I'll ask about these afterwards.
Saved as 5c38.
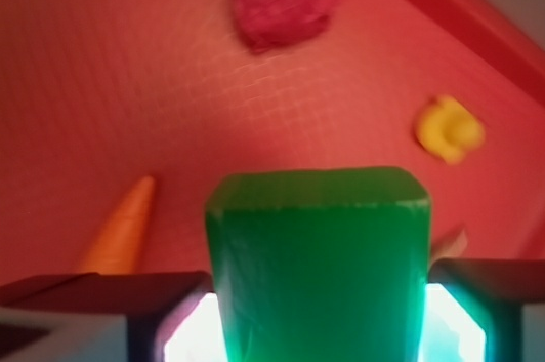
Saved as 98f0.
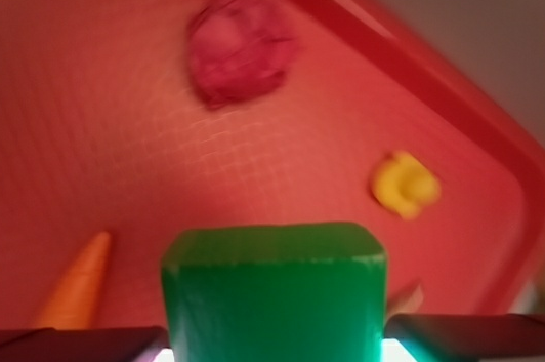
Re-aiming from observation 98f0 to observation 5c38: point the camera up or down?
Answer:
Down.
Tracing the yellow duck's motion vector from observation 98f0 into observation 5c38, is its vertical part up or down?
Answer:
Up.
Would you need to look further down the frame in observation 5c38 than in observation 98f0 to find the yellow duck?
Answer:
No.
